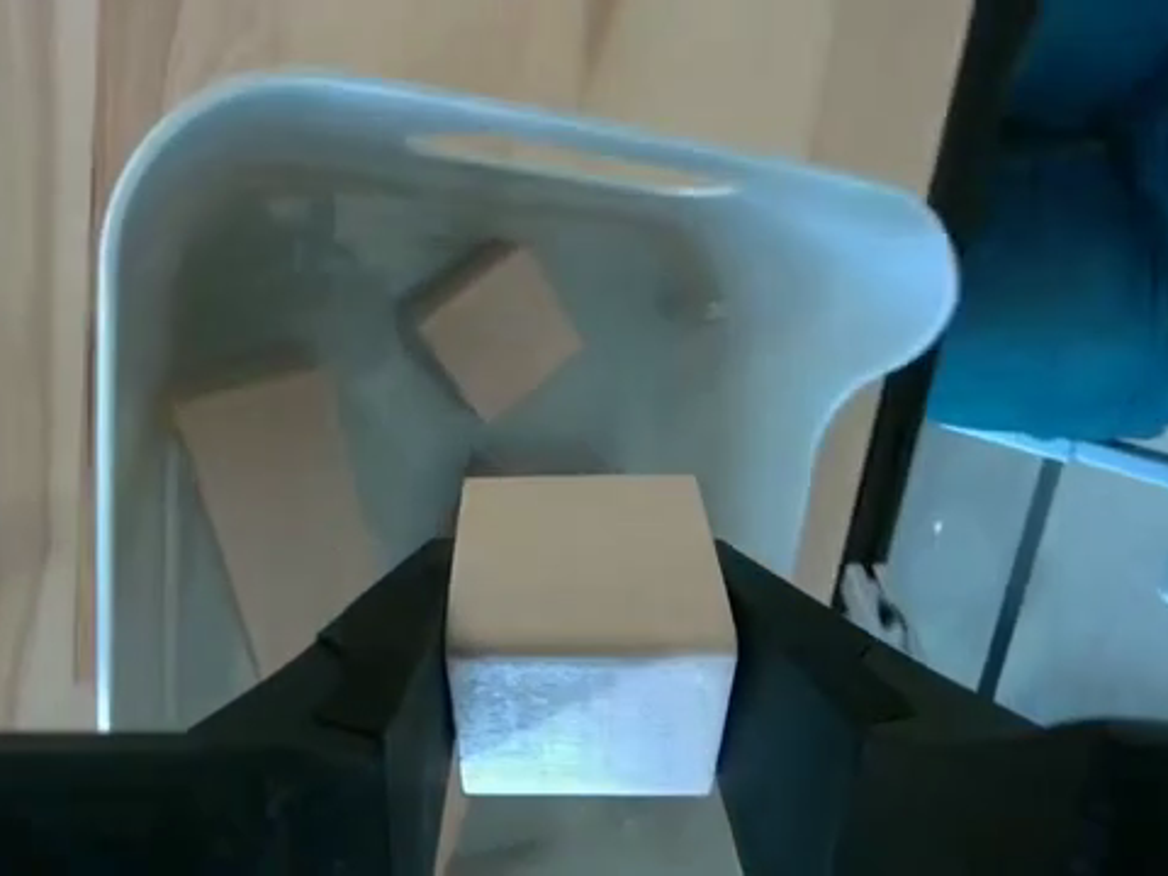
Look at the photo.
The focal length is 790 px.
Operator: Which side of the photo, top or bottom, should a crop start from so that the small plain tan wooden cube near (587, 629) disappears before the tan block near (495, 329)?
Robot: bottom
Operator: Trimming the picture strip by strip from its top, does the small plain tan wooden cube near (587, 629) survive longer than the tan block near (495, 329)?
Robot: yes
